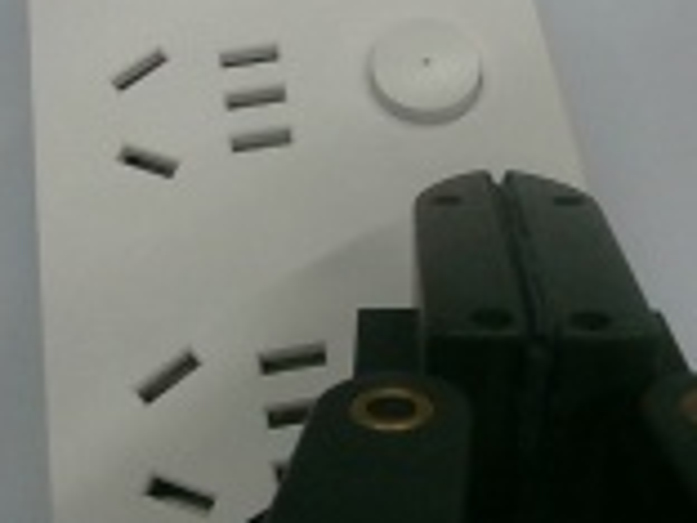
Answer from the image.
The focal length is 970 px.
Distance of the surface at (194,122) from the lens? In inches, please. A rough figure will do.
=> About 5 in
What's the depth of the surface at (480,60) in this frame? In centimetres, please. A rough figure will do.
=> About 12 cm
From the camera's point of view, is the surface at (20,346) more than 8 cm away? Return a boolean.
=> True
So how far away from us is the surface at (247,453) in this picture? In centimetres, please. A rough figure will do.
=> About 11 cm
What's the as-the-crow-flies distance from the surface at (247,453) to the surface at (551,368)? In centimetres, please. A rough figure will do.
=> About 4 cm
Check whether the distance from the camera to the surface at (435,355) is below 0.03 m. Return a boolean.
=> False
